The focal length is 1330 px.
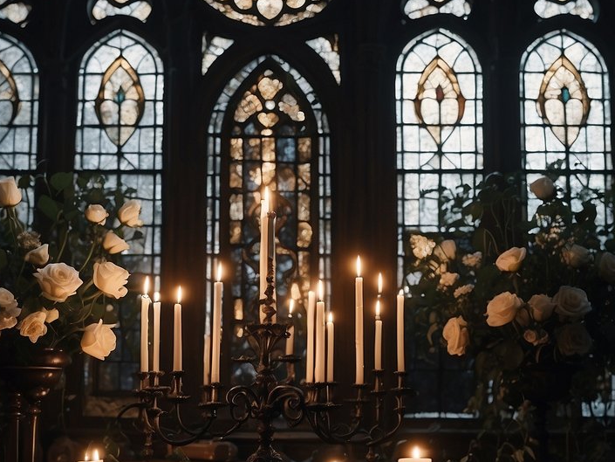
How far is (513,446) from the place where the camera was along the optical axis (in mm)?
7137

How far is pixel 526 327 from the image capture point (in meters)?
5.06

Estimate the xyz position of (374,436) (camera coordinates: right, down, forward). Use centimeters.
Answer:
(23, 71, 458)

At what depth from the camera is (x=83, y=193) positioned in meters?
6.11

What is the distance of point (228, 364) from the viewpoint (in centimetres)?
861

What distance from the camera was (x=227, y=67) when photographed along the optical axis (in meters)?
9.10

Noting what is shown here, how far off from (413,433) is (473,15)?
3.01 meters

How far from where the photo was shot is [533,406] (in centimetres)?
559

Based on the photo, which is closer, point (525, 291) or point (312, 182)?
point (525, 291)

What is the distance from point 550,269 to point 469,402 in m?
1.29

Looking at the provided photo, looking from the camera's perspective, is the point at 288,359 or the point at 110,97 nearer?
the point at 288,359

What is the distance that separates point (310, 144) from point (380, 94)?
58 centimetres

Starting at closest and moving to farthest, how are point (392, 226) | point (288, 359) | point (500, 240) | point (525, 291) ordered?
point (288, 359) < point (525, 291) < point (500, 240) < point (392, 226)

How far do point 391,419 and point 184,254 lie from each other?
5.61 ft

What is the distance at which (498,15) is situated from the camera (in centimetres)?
919

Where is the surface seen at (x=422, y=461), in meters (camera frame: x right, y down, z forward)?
(0.38, 0.75, 4.35)

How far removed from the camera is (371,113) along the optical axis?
883 centimetres

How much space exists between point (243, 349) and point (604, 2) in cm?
350

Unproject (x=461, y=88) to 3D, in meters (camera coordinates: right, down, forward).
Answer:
(1.07, -0.98, 9.16)

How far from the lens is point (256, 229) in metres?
8.86

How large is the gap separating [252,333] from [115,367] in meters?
4.51

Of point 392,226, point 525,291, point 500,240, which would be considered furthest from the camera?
point 392,226

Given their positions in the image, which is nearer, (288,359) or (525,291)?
(288,359)
